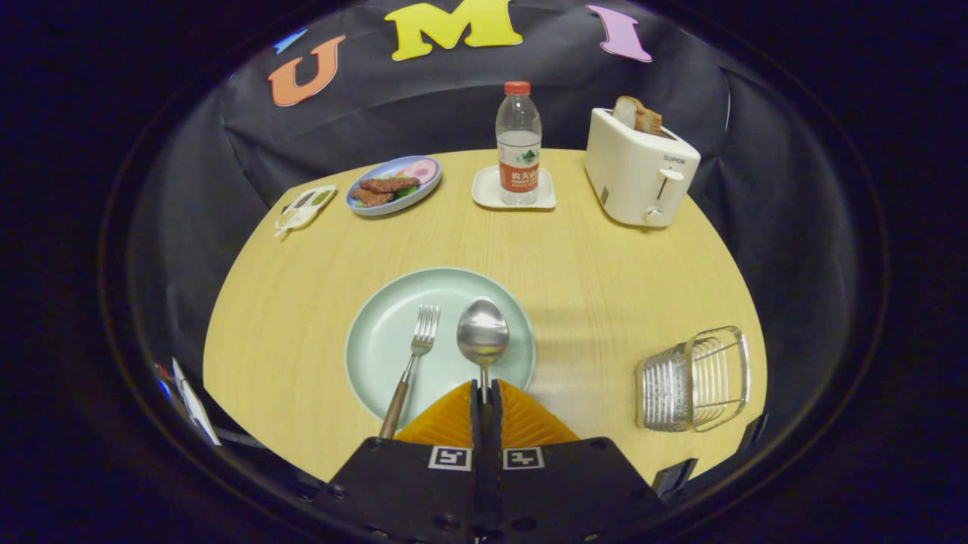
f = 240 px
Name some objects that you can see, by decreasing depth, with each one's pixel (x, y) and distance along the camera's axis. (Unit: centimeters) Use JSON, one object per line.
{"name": "white square tray", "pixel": [485, 186], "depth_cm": 42.0}
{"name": "brown cooked meat", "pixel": [392, 185], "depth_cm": 39.9}
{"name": "brown cooked meat", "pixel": [369, 199], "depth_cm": 38.7}
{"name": "fork with wooden handle", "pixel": [425, 332], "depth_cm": 25.7}
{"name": "white toaster", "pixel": [637, 177], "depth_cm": 25.1}
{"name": "plastic water bottle", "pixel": [518, 125], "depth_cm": 24.6}
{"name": "light green plate", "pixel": [377, 352], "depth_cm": 24.2}

